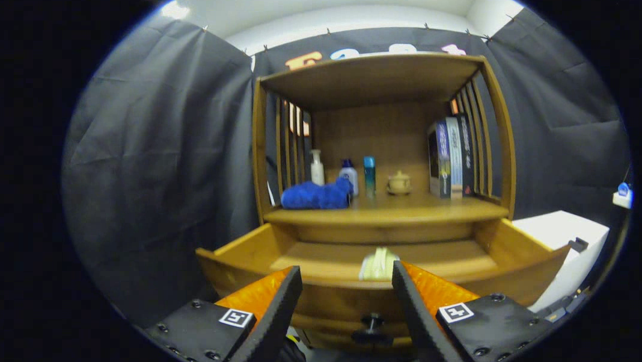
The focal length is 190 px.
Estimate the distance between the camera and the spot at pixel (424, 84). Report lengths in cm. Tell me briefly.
It's about 42.5 centimetres away.
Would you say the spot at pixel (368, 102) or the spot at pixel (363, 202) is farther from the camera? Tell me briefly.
Looks like the spot at pixel (368, 102).
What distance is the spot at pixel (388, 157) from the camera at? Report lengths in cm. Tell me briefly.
That's 65.9 centimetres.
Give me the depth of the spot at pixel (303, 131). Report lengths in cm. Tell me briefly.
Close to 68.6 centimetres.
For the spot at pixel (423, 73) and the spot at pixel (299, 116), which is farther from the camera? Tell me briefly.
The spot at pixel (299, 116) is deeper.
